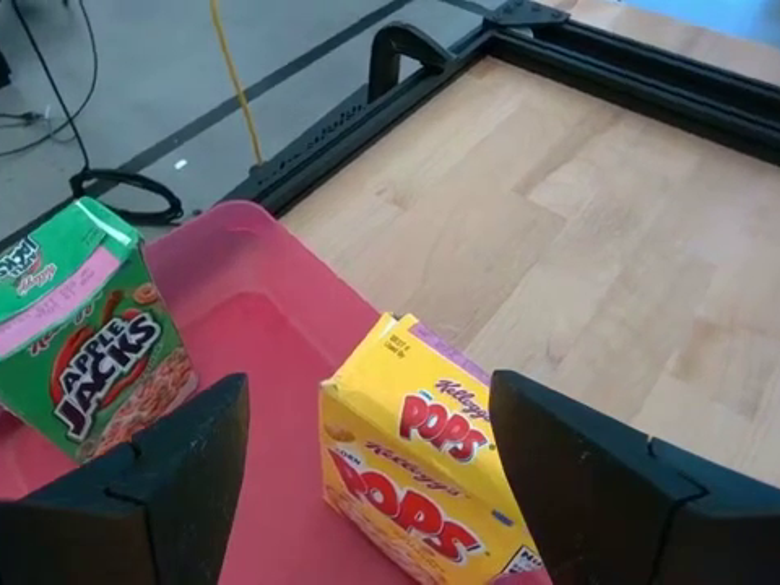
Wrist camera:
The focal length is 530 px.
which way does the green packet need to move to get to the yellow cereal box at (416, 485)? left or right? right
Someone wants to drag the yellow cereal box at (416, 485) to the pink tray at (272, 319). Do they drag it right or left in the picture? left
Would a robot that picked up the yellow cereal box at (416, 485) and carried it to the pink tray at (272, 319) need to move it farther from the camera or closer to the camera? farther
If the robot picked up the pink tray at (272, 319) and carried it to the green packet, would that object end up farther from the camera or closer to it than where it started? closer
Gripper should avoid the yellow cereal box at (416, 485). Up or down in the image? up
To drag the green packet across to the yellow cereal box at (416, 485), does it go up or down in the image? down
